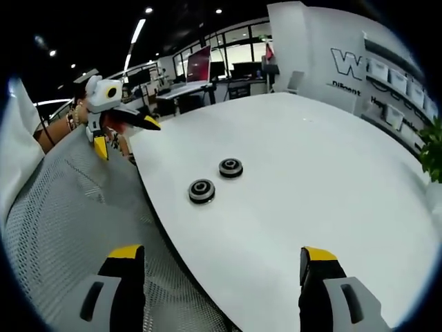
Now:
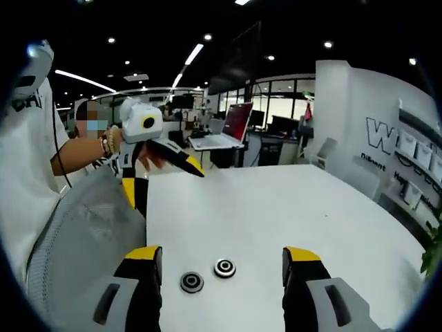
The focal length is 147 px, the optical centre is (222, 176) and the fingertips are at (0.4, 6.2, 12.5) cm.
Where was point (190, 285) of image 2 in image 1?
[200, 191]
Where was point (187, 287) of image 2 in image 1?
[197, 195]
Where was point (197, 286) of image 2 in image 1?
[208, 191]
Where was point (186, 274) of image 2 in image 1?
[194, 183]
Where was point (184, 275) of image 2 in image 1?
[191, 185]
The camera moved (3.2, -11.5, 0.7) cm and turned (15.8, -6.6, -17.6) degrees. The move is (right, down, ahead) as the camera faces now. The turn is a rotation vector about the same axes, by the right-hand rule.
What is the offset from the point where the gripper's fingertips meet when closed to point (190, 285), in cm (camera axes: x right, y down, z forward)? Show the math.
Match in image 1: (200, 191)
Lens distortion: too large to triangulate
Estimated depth ≈ 19.9 cm
Right of the camera ≈ -5.7 cm
Down from the camera ≈ 18.9 cm
From the fingertips = (right, down, depth) - fingertips = (-5.7, 18.9, 19.9) - (0.4, 6.2, 12.5) = (-6.1, 12.7, 7.4) cm
Between the fingers? no
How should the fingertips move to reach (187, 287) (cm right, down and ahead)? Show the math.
Match in image 1: (197, 195)
Lens distortion: too large to triangulate
Estimated depth ≈ 19.5 cm
Right of the camera ≈ -6.1 cm
Down from the camera ≈ 19.2 cm
From the fingertips = (right, down, depth) - fingertips = (-6.1, 19.2, 19.5) - (0.4, 6.2, 12.5) = (-6.5, 13.0, 7.0) cm
Between the fingers? no
